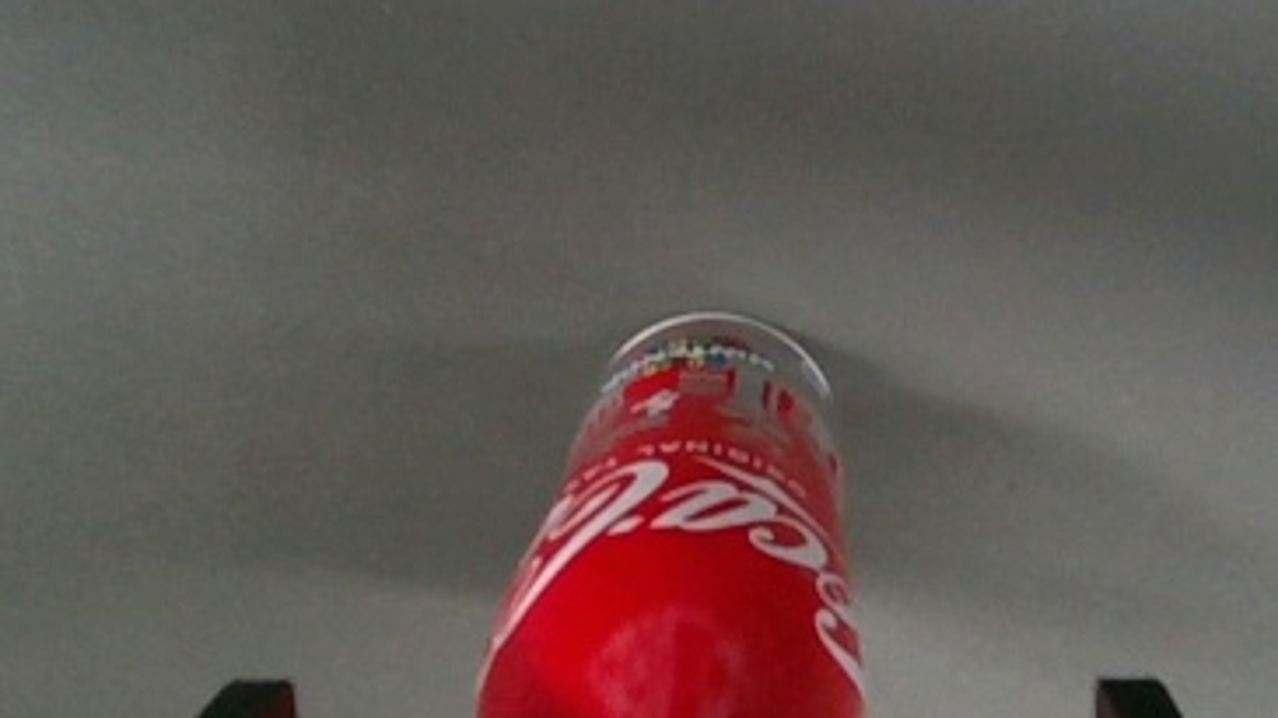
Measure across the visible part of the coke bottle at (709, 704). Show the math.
True span ≈ 4.5 cm
Edge pixels: (482, 691), (860, 714)
Span in pixels = sqrt((860 - 482)^2 + (714 - 691)^2) = 379 px
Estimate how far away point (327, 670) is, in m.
0.296
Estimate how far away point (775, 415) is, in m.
0.230
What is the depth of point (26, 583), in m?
0.292
